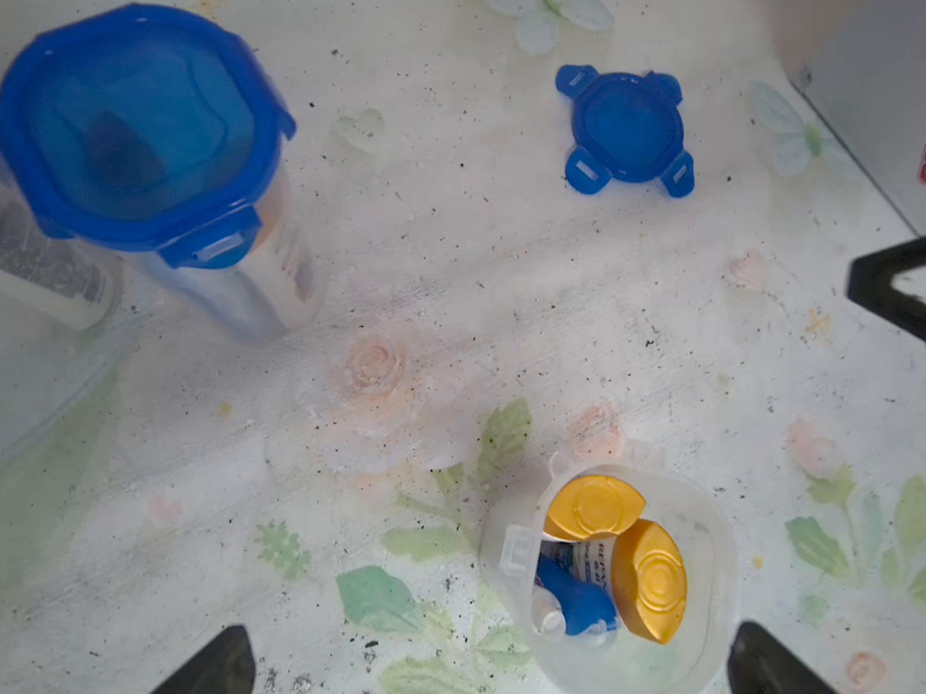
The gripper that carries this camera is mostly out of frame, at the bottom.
Question for the scene: gripper goes 100 mm ahead in its facing direction — is the blue lid @ [144, 121] still beyond it?
Answer: yep
The blue lid @ [144, 121] - up or down from the gripper axis in the wrist image?
Answer: up
If I wanted my jaws lined up with the blue lid @ [144, 121], how far would I slide sideways?
Answer: 119 mm to the left
